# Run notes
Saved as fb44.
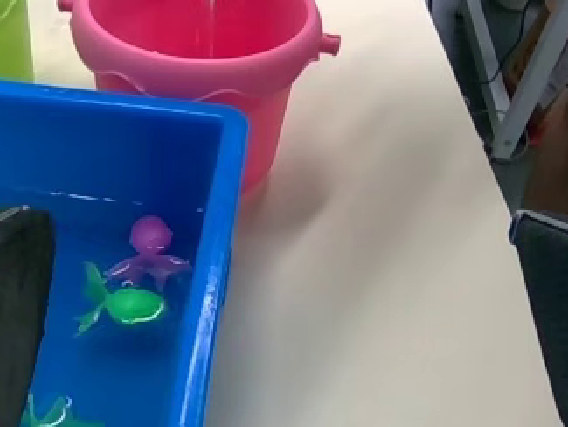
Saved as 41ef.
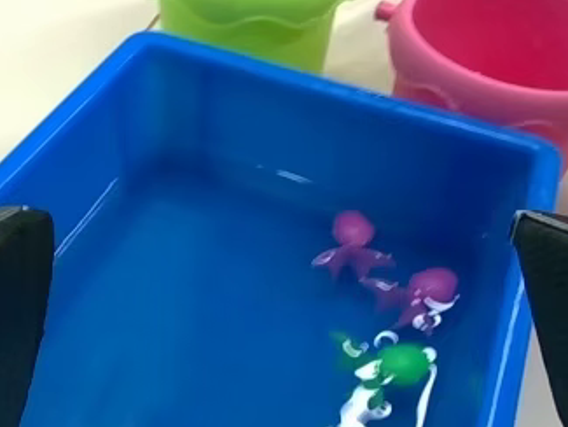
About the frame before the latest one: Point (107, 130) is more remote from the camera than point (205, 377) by 9.6cm.
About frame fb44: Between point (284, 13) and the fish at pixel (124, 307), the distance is 16.7cm.
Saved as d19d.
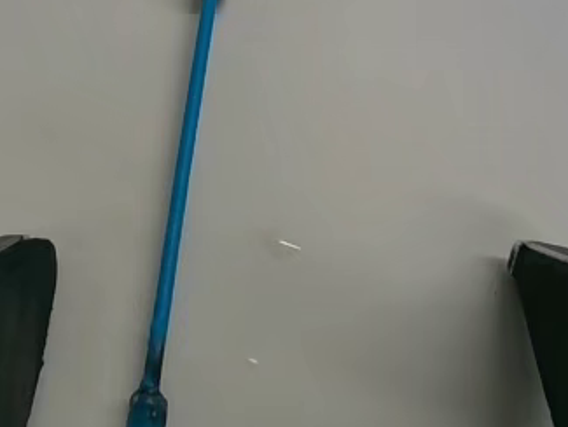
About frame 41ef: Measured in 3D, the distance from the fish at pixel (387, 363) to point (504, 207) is 8.6cm.
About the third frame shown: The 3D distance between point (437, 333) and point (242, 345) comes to 2.9cm.
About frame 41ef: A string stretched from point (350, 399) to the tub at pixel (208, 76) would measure 15.5cm.
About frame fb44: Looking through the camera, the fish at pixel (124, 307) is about 26.9cm away.
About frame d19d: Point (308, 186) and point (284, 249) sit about 1.1cm from each other.
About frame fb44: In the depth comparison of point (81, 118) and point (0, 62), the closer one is point (81, 118).
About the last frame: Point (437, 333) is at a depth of 10.0cm.
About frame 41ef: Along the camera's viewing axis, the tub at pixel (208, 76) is 31.2cm out.
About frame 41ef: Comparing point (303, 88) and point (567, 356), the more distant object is point (303, 88).
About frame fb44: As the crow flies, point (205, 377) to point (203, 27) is 22.6cm.
